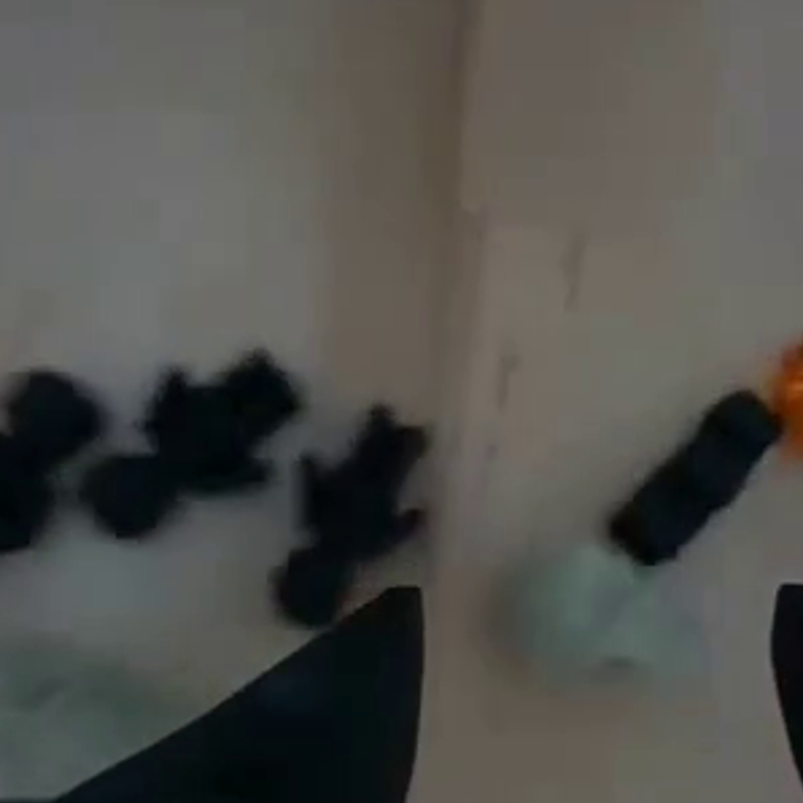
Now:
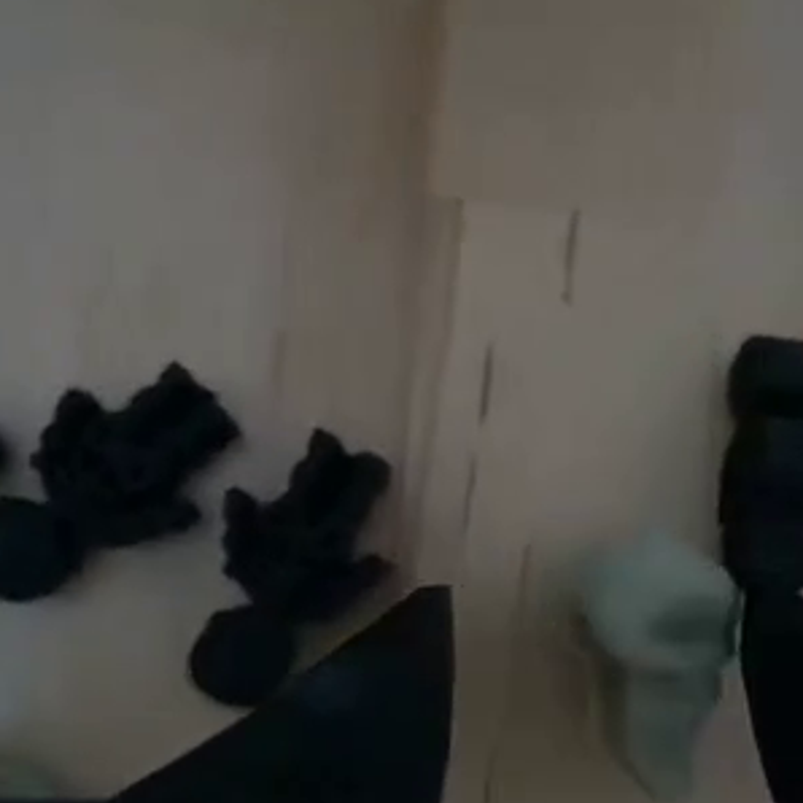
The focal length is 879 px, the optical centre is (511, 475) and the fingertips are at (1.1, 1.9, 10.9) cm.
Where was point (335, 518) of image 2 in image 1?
[384, 478]
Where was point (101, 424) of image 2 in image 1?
[198, 397]
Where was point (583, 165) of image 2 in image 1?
[585, 193]
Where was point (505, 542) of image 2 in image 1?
[518, 504]
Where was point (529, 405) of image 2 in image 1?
[539, 392]
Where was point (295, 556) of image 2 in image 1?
[351, 508]
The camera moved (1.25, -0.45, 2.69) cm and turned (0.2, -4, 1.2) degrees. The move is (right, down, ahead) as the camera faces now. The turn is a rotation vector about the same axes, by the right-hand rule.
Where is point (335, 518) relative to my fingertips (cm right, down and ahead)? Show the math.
In image 1: (384, 478)
Lens distortion: small
Without the rotation = (384, 478) rotated by (-0.2, 4, -1.2) degrees = (446, 483)
Shift in x = 446 - 335 = 111 px
Pixels from centre = 446 - 511 = -65 px
Depth = (focal length × move right - pixels from centre × move ahead) / shift = (879 × 1.25 - (-65) × 2.69) / 111 = (1098.75 - (-174.85)) / 111 = 1273.6 / 111 = 11.5 cm
Right of the camera = (x - centre x) × depth / focal length = (335 - 511) × 11.5 / 879 = -2.3 cm
Down from the camera = (y - centre y) × depth / focal length = (518 - 475) × 11.5 / 879 = 0.6 cm
Offset = (right, down, depth) - fingertips = (-2.3, 0.6, 11.5) - (1.1, 1.9, 10.9) = (-3.4, -1.3, 0.6) cm
If I closed now, would that point be between the fingertips? maybe
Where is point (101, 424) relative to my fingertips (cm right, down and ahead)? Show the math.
In image 1: (198, 397)
Lens distortion: small
Without the rotation = (198, 397) rotated by (-0.2, 4, -1.2) degrees = (264, 408)
Shift in x = 264 - 101 = 163 px
Pixels from centre = 264 - 511 = -247 px
Depth = (focal length × move right - pixels from centre × move ahead) / shift = (879 × 1.25 - (-247) × 2.69) / 163 = (1098.75 - (-664.43)) / 163 = 1763.18 / 163 = 10.8 cm
Right of the camera = (x - centre x) × depth / focal length = (101 - 511) × 10.8 / 879 = -5.0 cm
Down from the camera = (y - centre y) × depth / focal length = (424 - 475) × 10.8 / 879 = -0.6 cm
Offset = (right, down, depth) - fingertips = (-5.0, -0.6, 10.8) - (1.1, 1.9, 10.9) = (-6.1, -2.5, -0.1) cm
If I closed now, would that point be between the fingertips? no
